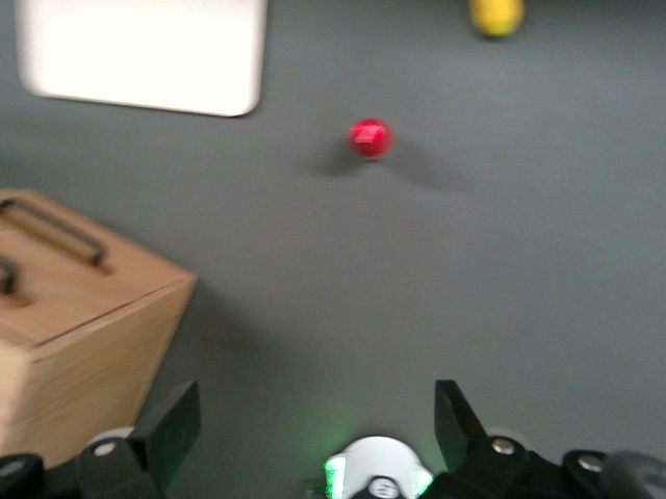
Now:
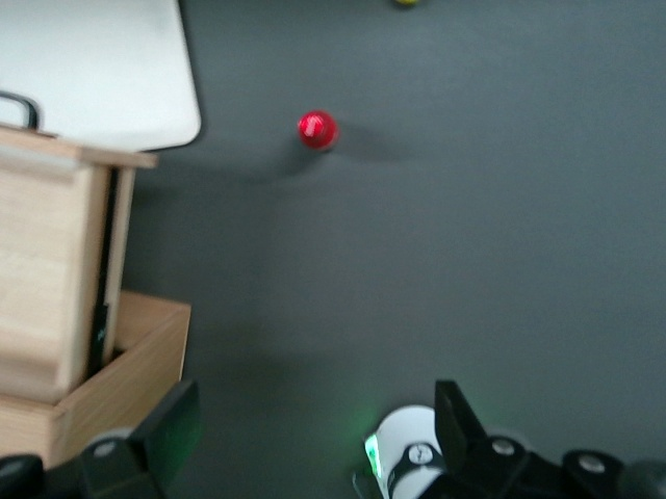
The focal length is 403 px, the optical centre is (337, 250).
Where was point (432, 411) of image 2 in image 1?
[404, 446]
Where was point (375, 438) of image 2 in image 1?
[342, 458]
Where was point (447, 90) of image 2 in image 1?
[509, 133]
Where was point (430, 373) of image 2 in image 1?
[413, 404]
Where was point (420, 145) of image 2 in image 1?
[467, 180]
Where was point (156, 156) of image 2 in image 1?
[202, 121]
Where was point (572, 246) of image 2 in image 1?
[591, 322]
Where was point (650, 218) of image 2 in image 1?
out of view
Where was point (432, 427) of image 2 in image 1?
[401, 463]
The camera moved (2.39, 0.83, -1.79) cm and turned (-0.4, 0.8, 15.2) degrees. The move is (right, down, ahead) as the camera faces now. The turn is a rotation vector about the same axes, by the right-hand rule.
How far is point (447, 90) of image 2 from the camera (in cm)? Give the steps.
Match in image 1: (509, 133)
Lens distortion: small
With the camera's turn undone = (509, 133) rotated by (0.4, -0.8, -15.2) degrees = (466, 90)
Shift in x = 466 - 447 = 19 px
Pixels from centre = 466 - 337 = 129 px
Depth = (focal length × move right - pixels from centre × move ahead) / shift = (403 × 2.39 - 129 × (-1.79)) / 19 = (963.17 - (-230.91)) / 19 = 1194.08 / 19 = 62.8 cm
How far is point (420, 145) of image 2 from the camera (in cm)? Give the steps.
Match in image 1: (467, 180)
Lens distortion: small
With the camera's turn undone = (467, 180) rotated by (0.4, -0.8, -15.2) degrees = (438, 147)
Shift in x = 438 - 420 = 18 px
Pixels from centre = 438 - 337 = 101 px
Depth = (focal length × move right - pixels from centre × move ahead) / shift = (403 × 2.39 - 101 × (-1.79)) / 18 = (963.17 - (-180.79)) / 18 = 1143.96 / 18 = 63.6 cm
